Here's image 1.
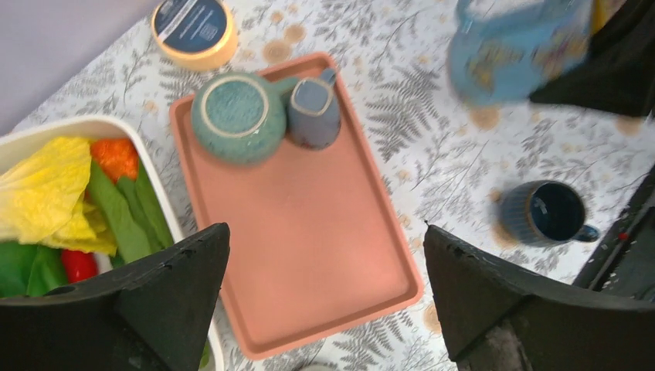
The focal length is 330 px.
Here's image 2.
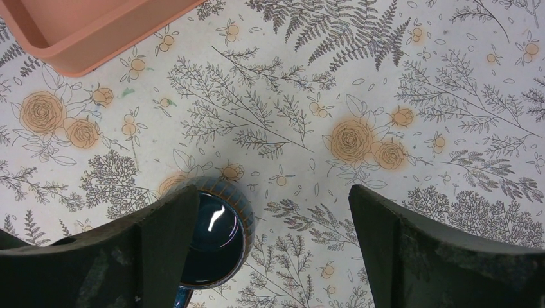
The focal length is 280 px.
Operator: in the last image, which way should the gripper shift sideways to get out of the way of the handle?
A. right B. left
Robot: A
